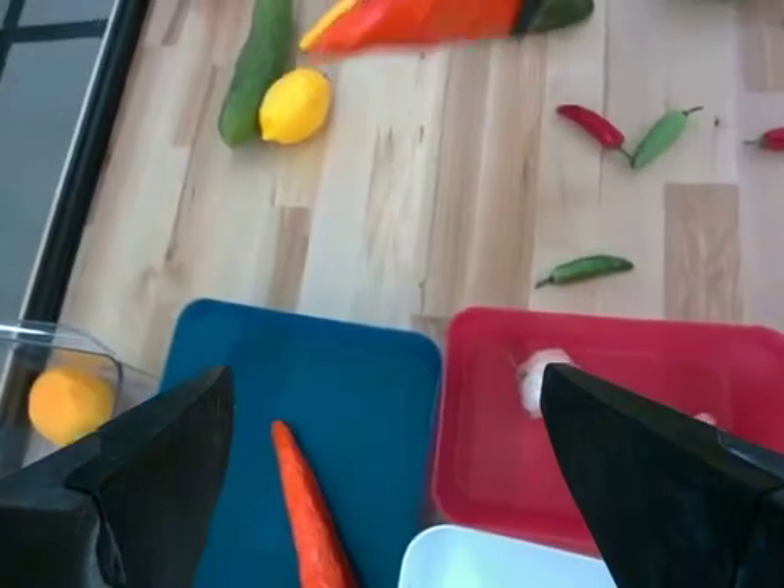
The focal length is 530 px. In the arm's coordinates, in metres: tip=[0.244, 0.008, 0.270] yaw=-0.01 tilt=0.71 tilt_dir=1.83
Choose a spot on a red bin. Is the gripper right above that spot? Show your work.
Red bin: pixel (727, 392)
Going straight down, the gripper lands at: (439, 449)
Error right in the image: about 0.181 m
Error up in the image: about 0.035 m
Image right, in the arm's axes = (cos(yaw), sin(yaw)) = (cos(-0.01), sin(-0.01)) = (1.000, -0.010)
Image up, in the arm's axes = (-sin(yaw), cos(yaw)) = (0.010, 1.000)
Move = error right * image right + error up * image up = 0.181 * (1.000, -0.010) + 0.035 * (0.010, 1.000) = (0.181, 0.033) m
New position = tip + move = (0.244, 0.008) + (0.181, 0.033) = (0.425, 0.041) m
Distance to move = sqrt(0.181^2 + 0.033^2) = 0.184 m
Lined up (within 0.02 m)? 0.184 >= 0.02, so no
